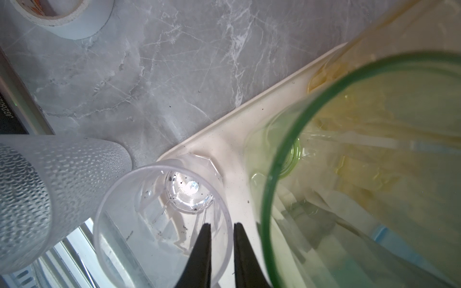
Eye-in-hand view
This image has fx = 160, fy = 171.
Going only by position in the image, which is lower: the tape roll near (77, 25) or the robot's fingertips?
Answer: In the image, the robot's fingertips appear lower than the tape roll near (77, 25).
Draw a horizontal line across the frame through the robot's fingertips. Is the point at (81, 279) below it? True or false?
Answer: True.
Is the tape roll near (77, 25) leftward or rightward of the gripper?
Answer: From what I can see, left.
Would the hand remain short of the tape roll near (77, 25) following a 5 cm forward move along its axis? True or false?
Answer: True
